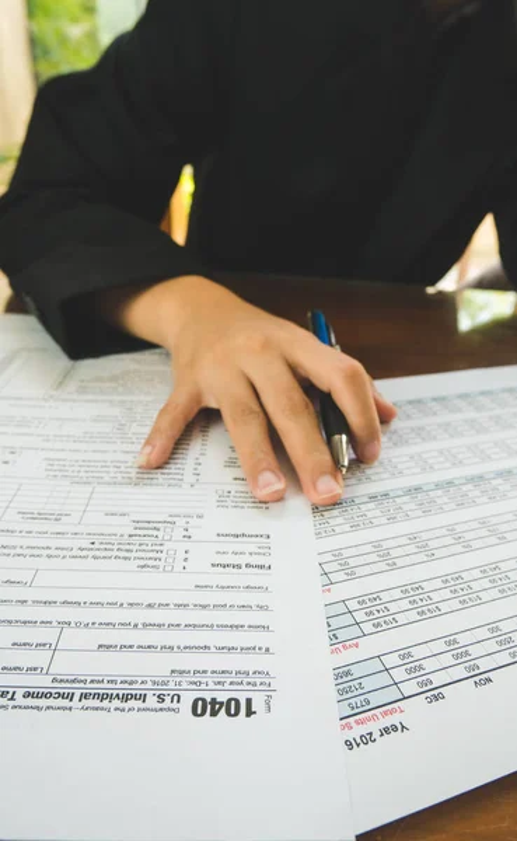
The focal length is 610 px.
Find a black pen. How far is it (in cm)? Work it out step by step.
Location: (327, 402)
Edge pixels: (317, 310), (343, 477)
Span in pixels = √((343 − 317)² + (477 − 310)²) = 169 px
Actual span ≈ 10.5 cm
Distance = focal length × actual span ÷ span in pixels = 610 × 10.5 ÷ 169 = 37.9 cm
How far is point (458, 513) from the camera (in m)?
0.346
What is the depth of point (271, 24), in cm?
58.7
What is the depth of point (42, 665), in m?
0.260
